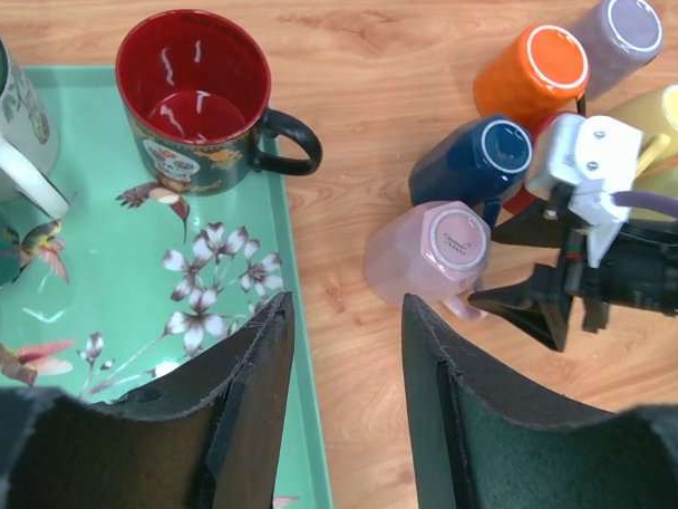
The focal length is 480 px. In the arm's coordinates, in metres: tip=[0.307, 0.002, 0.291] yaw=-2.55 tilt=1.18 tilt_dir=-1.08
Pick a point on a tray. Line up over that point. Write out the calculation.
Tray: at (107, 310)
Going straight down, the gripper lands at: (270, 352)
Offset right in the picture ≈ -0.131 m
Offset up in the picture ≈ 0.029 m
Picture right, in the arm's axes = (cos(yaw), sin(yaw)) = (cos(-2.55), sin(-2.55)) = (-0.830, -0.558)
Picture up, in the arm's axes = (-sin(yaw), cos(yaw)) = (0.558, -0.830)
Move = offset right × picture right + offset up × picture up = -0.131 × (-0.830, -0.558) + 0.029 × (0.558, -0.830) = (0.125, 0.049) m
Goal = tip + move = (0.307, 0.002) + (0.125, 0.049) = (0.432, 0.051) m
Length of the move = √(0.125² + 0.049²) = 0.134 m
Lined up already (within 0.02 m)? 0.134 ≥ 0.02, so no
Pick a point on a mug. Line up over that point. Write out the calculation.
Mug: at (193, 68)
Going straight down, the gripper lands at: (270, 352)
Offset right in the picture ≈ -0.080 m
Offset up in the picture ≈ 0.220 m
Picture right, in the arm's axes = (cos(yaw), sin(yaw)) = (cos(-2.55), sin(-2.55)) = (-0.830, -0.558)
Picture up, in the arm's axes = (-sin(yaw), cos(yaw)) = (0.558, -0.830)
Move = offset right × picture right + offset up × picture up = -0.080 × (-0.830, -0.558) + 0.220 × (0.558, -0.830) = (0.189, -0.138) m
Goal = tip + move = (0.307, 0.002) + (0.189, -0.138) = (0.496, -0.136) m
Length of the move = √(0.189² + (-0.138)²) = 0.234 m
Lined up already (within 0.02 m)? 0.234 ≥ 0.02, so no
